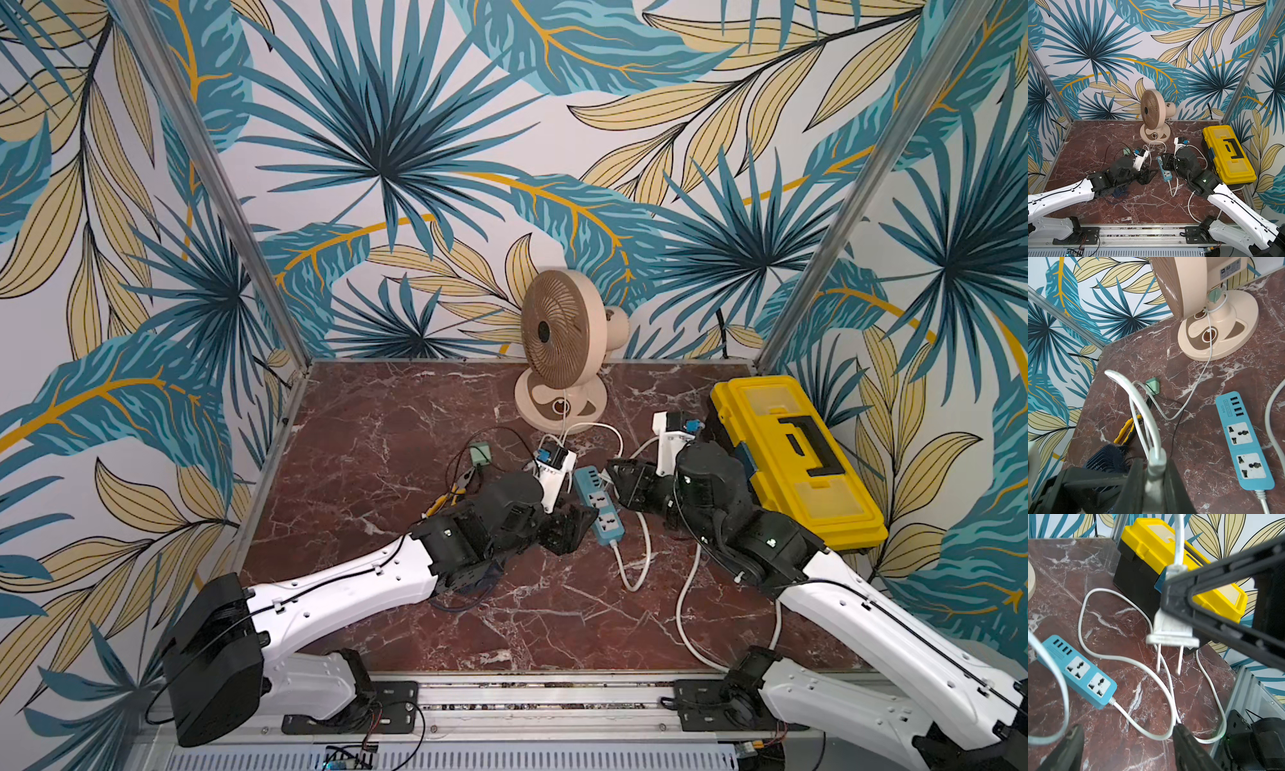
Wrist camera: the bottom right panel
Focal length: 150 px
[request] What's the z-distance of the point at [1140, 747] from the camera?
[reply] about 11.4 inches
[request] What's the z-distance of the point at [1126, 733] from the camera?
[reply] about 11.3 inches
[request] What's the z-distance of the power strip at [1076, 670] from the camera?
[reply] about 10.2 inches
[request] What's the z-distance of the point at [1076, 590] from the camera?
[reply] about 15.5 inches
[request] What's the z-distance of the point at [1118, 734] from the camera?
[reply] about 10.9 inches
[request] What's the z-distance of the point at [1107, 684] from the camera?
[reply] about 11.1 inches
